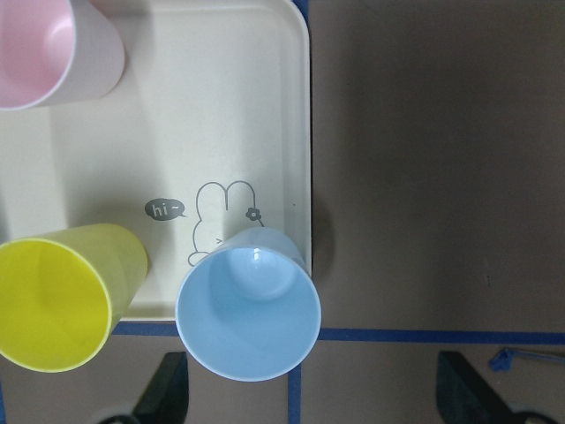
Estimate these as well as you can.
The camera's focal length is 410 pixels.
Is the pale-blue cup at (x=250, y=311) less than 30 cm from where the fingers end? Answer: Yes
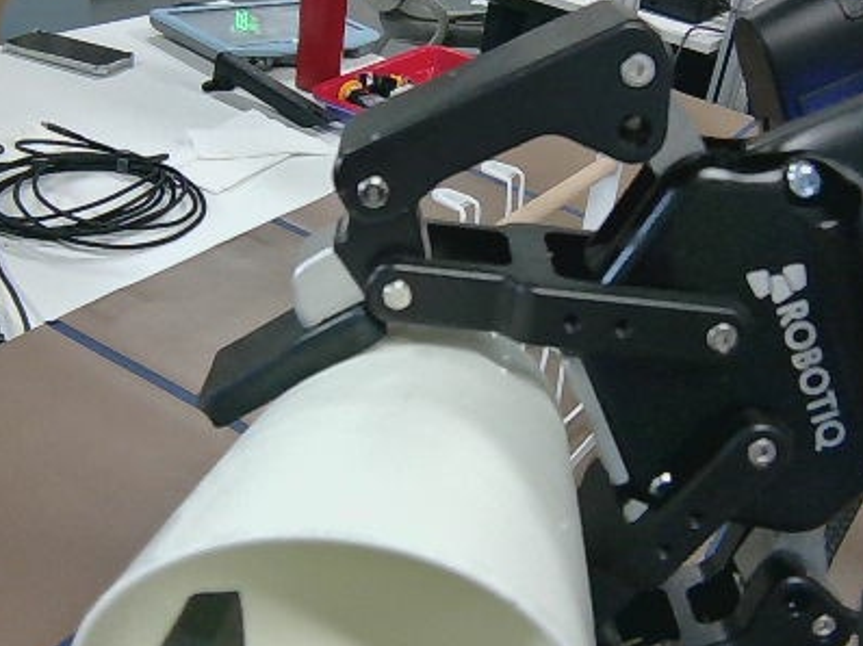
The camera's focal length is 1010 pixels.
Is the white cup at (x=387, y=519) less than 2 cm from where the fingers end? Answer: No
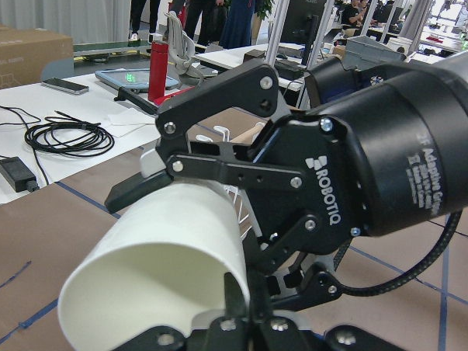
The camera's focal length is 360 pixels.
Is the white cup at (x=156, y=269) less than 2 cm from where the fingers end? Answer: No
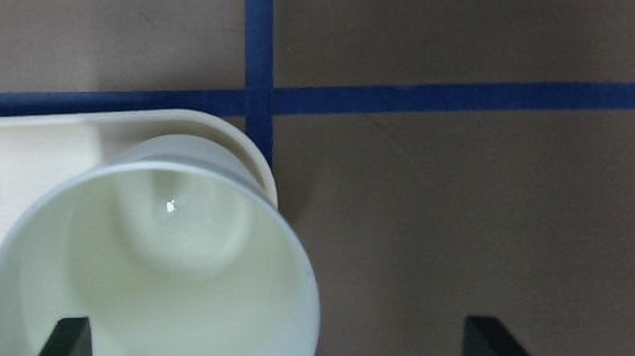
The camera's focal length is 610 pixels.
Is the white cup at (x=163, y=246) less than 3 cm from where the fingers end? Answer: No
